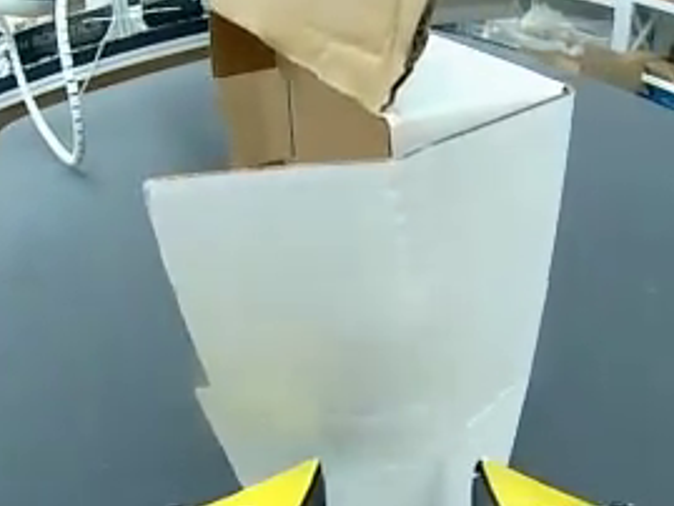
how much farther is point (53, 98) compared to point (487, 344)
Something like 1.114 meters.
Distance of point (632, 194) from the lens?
0.327 meters, roughly.
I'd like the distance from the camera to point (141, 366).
About 0.226 meters.
